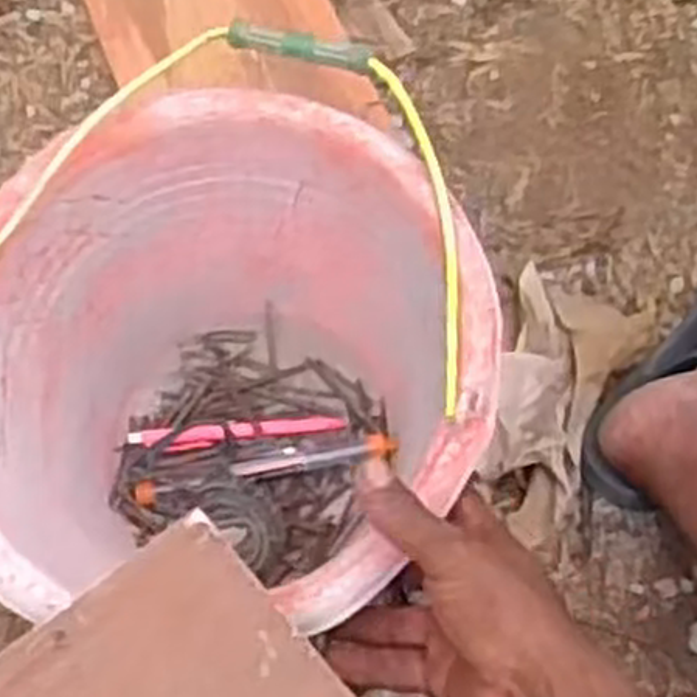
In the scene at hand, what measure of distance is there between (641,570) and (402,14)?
0.530 m

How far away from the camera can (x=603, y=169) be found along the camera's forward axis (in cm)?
97.5

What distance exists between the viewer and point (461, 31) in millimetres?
1044

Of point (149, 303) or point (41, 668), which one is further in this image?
point (149, 303)

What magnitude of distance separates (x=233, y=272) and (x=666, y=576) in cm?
34.6

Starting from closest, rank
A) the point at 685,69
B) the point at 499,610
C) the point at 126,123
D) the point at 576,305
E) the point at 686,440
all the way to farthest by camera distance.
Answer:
the point at 499,610
the point at 126,123
the point at 686,440
the point at 576,305
the point at 685,69

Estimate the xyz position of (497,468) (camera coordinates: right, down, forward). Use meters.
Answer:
(0.097, 0.078, 0.785)

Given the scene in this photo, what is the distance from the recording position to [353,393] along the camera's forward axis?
2.628ft

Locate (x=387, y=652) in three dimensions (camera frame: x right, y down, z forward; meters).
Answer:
(0.019, 0.147, 0.578)

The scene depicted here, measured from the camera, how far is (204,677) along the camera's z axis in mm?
529

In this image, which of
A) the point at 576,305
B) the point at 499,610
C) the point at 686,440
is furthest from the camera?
the point at 576,305

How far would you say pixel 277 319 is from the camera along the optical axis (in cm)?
82.0

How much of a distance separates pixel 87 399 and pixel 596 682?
1.301 feet

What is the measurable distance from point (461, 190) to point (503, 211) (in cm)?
3.8

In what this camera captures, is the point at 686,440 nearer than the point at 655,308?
Yes

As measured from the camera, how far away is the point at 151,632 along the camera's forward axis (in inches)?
21.09

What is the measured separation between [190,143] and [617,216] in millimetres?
380

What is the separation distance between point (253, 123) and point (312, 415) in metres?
0.214

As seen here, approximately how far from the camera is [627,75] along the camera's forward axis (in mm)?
1034

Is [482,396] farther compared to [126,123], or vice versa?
[126,123]

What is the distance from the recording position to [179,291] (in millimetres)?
790

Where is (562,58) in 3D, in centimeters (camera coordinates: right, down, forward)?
(18.3, -24.8, 103.4)

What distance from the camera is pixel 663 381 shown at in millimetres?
798
